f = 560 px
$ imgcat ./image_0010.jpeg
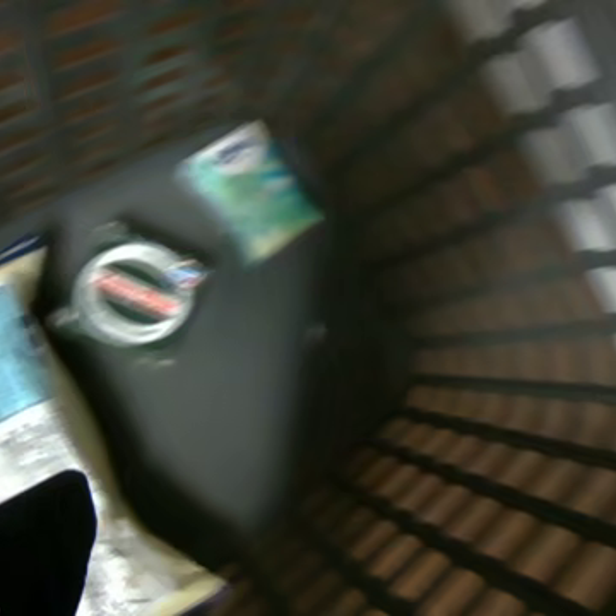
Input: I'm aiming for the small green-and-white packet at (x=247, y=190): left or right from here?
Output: left
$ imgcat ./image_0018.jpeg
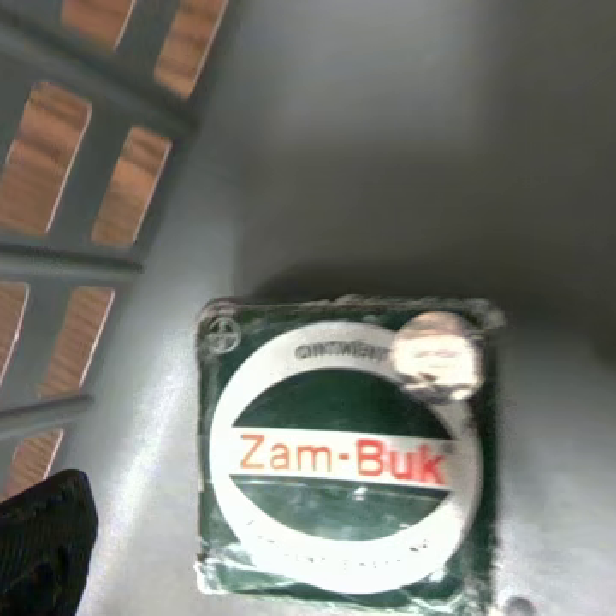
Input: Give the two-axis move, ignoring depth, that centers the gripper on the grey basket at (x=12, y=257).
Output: left 0.060 metres, then up 0.037 metres
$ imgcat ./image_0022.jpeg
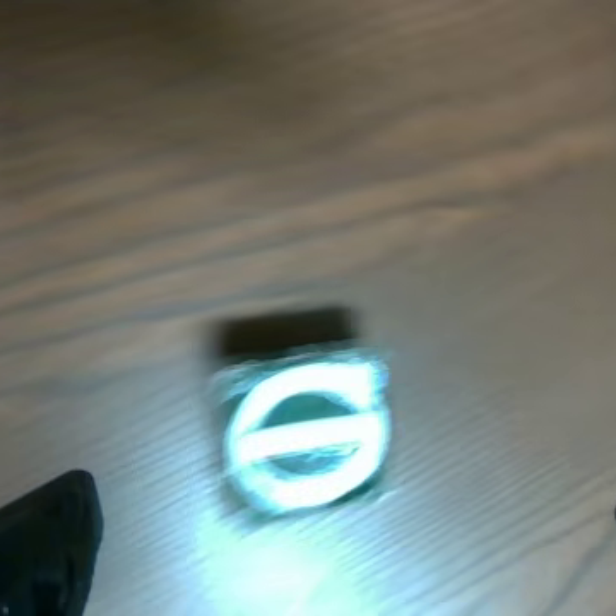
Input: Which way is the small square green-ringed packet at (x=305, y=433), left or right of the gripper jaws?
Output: left
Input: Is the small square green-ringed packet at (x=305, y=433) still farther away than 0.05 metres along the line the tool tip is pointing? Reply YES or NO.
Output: YES
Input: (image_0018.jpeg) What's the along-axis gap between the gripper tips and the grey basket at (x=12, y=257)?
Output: about 0.021 metres
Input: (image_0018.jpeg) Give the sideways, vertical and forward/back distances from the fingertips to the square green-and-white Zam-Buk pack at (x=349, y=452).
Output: left 0.000 metres, then up 0.001 metres, then forward 0.012 metres
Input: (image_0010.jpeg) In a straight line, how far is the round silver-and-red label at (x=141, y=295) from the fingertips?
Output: about 0.283 metres
